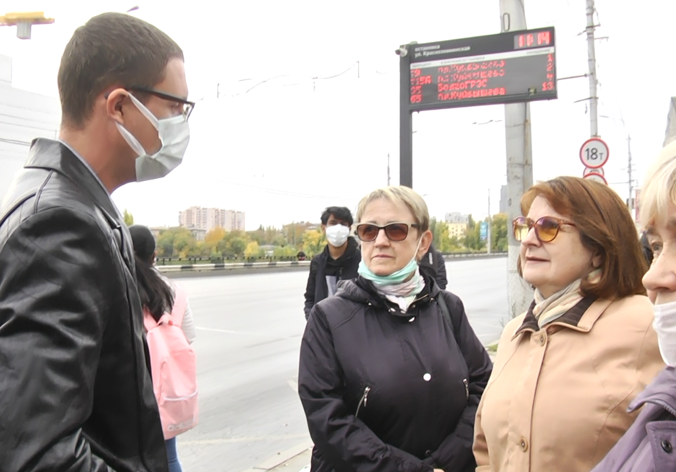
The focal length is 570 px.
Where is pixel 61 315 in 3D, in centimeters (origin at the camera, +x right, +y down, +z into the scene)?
(-55, 16, 115)

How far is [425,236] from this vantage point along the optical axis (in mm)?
3035

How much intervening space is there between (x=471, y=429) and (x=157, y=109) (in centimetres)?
184

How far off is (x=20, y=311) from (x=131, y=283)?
300 millimetres

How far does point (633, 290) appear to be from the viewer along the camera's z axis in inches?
87.4

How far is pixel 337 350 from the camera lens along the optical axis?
8.23 ft

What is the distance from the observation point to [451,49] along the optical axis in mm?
7125

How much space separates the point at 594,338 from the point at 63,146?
1.83 m

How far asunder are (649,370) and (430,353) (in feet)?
2.80

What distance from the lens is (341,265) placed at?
18.4 feet

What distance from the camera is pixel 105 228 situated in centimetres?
130

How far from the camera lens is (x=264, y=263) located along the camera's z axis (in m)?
45.4

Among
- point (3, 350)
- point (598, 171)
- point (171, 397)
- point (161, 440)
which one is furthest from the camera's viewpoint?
point (598, 171)

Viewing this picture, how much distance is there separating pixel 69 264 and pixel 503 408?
1.66 meters

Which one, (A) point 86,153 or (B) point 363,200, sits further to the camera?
(B) point 363,200

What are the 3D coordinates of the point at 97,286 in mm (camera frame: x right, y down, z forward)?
(-514, 109, 1231)

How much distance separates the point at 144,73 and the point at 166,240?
2056 inches

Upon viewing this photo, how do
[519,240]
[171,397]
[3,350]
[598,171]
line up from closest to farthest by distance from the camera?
1. [3,350]
2. [519,240]
3. [171,397]
4. [598,171]

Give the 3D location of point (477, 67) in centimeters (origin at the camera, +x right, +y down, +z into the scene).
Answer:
(172, -207, 708)

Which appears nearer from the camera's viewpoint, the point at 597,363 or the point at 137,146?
the point at 137,146

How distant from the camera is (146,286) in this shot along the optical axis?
332cm

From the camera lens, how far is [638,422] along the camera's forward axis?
1.48 meters

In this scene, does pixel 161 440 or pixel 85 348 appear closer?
pixel 85 348
